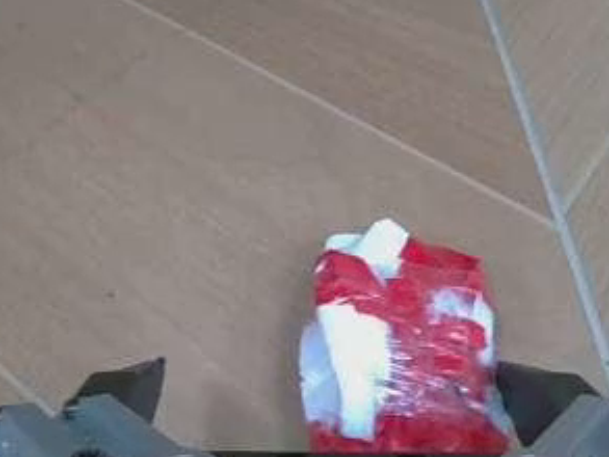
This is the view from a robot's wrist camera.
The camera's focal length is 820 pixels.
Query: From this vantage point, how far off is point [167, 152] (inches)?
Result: 10.8 in
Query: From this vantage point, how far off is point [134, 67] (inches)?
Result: 11.7 in
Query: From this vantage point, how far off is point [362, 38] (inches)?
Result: 11.5 in
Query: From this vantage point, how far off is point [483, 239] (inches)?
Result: 9.7 in
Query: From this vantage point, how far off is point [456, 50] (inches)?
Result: 11.1 in
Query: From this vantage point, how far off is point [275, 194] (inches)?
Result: 10.4 in
